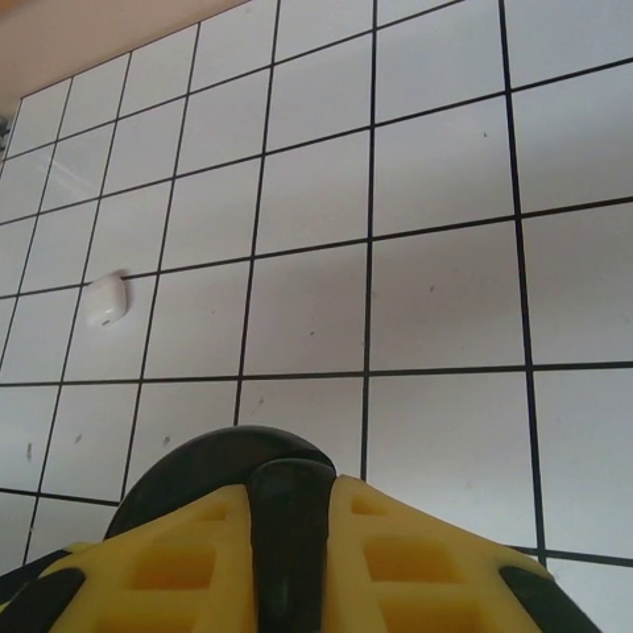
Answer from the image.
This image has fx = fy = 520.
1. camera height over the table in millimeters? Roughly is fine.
The camera is at 328 mm.
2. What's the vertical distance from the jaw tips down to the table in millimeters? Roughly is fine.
I'd estimate 240 mm.
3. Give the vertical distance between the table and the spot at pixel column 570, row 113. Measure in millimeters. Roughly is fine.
Its height is 0 mm.
